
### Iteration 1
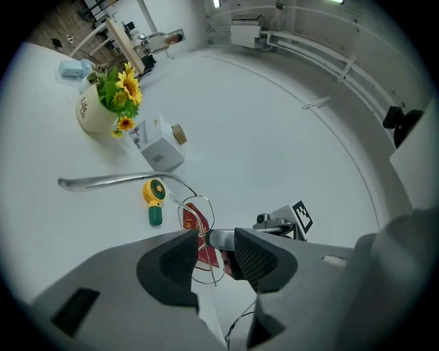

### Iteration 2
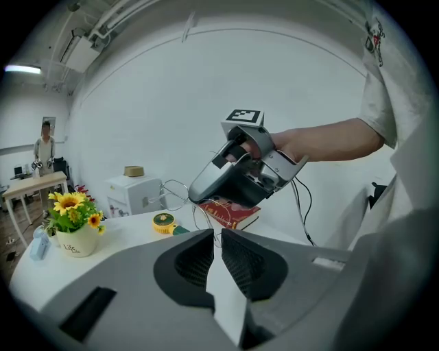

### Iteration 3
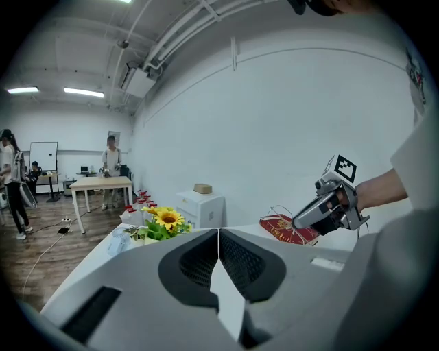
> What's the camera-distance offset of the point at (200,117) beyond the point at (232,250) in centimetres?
The point at (200,117) is 96.1 centimetres farther back.
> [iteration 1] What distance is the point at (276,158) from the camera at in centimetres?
Estimated at 68.3 centimetres.
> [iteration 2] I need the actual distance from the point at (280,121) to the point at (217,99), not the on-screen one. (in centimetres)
The distance is about 41.3 centimetres.
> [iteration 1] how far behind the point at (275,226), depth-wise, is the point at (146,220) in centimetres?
My estimate is 9.2 centimetres.
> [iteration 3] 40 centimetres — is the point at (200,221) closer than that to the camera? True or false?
False
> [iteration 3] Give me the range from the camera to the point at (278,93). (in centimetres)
I'd say 58.9 centimetres.
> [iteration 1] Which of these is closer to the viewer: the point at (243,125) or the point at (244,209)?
The point at (244,209), it seems.
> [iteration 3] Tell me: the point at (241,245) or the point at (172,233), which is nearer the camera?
The nearer one is the point at (241,245).
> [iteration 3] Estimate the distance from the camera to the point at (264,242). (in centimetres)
It's 7.0 centimetres away.
